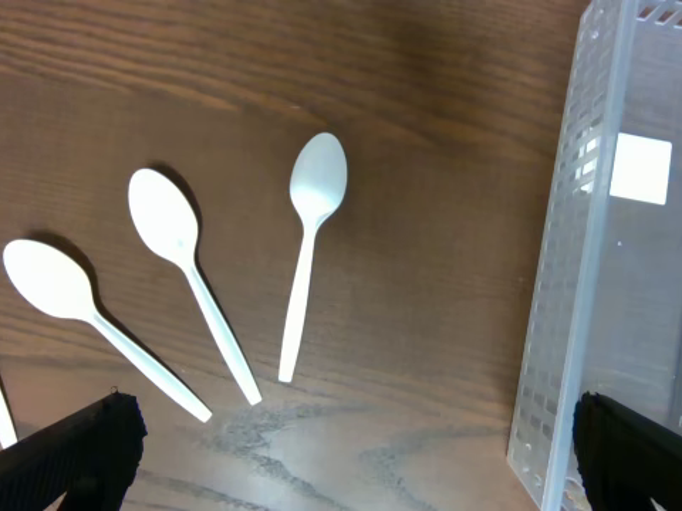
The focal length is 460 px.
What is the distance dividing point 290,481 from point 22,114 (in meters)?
0.308

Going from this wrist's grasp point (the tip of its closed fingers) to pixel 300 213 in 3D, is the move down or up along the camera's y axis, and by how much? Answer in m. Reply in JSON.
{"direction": "up", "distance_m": 0.062}

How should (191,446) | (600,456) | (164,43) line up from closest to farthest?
(600,456) < (191,446) < (164,43)

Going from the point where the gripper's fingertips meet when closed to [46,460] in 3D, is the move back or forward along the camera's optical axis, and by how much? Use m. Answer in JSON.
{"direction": "back", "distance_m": 0.026}

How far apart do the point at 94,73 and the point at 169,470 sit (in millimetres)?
274

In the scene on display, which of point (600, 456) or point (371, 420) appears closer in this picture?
point (600, 456)

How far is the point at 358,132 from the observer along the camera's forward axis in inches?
12.50

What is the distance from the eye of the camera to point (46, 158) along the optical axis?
1.042 ft

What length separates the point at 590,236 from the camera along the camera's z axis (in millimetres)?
225

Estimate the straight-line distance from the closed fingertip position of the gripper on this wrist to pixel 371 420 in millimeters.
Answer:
221

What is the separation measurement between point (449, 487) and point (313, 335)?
0.134 metres

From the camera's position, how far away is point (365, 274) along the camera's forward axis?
31.0cm

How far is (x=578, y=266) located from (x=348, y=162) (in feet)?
0.521

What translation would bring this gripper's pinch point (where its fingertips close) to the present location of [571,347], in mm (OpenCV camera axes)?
(112, 11, 129)

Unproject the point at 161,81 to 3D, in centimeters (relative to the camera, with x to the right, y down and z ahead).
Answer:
(-12.4, -12.1, 32.1)

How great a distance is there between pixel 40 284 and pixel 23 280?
0.011 metres

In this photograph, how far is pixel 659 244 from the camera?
1.009 feet

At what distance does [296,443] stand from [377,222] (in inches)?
6.12

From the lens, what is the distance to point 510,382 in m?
0.303

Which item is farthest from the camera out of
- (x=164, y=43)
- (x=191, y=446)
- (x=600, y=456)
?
(x=164, y=43)

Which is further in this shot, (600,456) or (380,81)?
(380,81)

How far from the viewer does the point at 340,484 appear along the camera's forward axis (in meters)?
0.299

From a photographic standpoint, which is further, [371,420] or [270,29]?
[270,29]

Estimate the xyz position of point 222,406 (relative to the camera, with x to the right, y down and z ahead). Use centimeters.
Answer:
(-7.8, 9.9, 30.3)

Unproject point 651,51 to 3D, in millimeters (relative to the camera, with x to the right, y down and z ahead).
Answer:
(220, -144, 317)

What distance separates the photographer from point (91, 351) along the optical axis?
0.307 metres

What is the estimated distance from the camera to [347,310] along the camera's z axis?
0.308 meters
